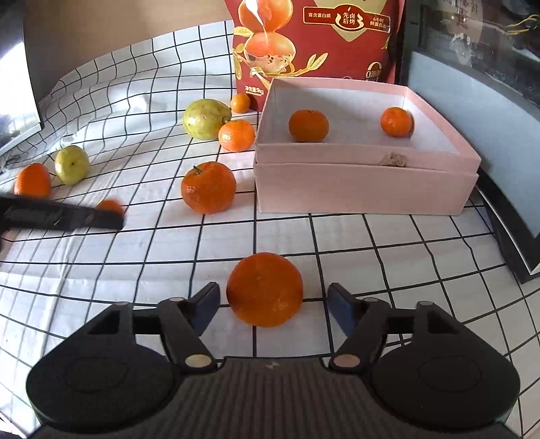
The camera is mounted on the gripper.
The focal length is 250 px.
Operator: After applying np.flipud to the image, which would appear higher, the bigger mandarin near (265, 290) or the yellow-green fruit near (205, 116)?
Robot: The bigger mandarin
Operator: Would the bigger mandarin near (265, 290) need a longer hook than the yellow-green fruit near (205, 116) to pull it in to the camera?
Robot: No
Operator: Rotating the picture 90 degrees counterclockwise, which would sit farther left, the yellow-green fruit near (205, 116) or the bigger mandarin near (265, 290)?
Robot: The yellow-green fruit
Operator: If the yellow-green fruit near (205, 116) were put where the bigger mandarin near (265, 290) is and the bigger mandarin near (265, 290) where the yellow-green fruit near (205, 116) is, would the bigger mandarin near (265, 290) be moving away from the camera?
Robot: Yes
